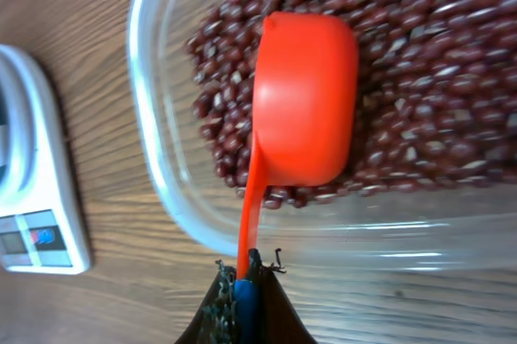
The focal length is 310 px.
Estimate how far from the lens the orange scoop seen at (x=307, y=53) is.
About 9.9 centimetres.
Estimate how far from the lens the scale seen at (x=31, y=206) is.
About 28.3 centimetres.
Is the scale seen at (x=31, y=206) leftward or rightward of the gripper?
Left.
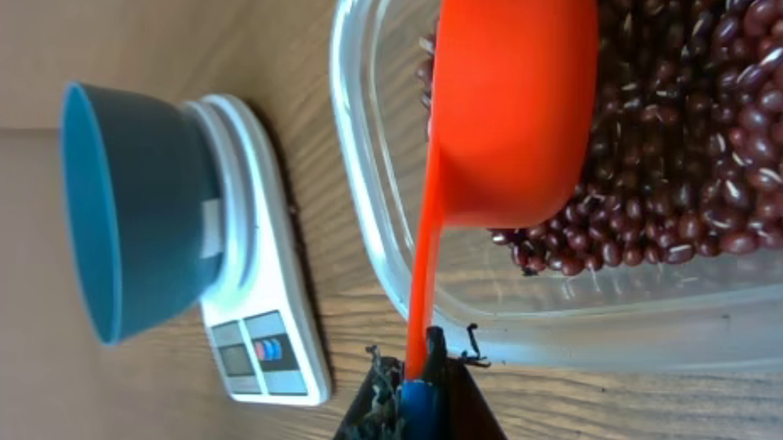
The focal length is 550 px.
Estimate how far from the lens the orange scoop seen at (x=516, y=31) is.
About 10.2 centimetres.
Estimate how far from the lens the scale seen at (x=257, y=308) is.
About 35.9 centimetres.
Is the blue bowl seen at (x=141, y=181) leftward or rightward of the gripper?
Left.
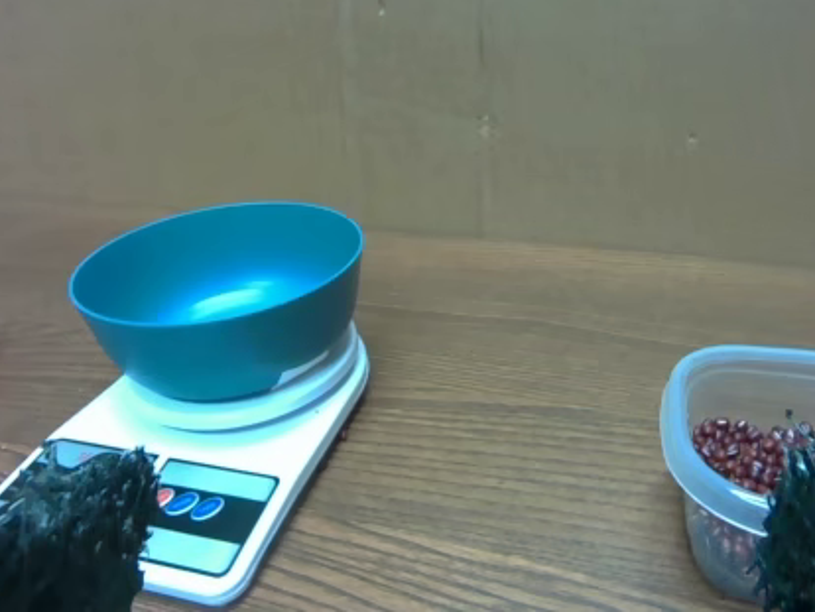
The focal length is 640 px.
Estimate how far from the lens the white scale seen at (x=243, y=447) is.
About 34.4 centimetres.
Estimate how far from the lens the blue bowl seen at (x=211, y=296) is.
About 45.0 centimetres.
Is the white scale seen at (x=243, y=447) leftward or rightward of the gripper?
Left.
